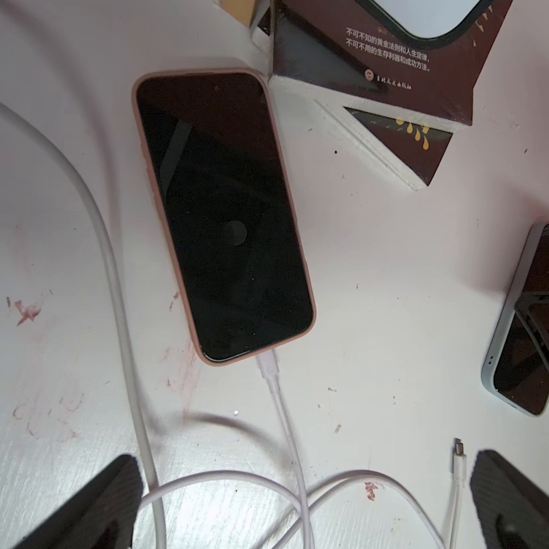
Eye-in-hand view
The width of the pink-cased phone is 73 mm.
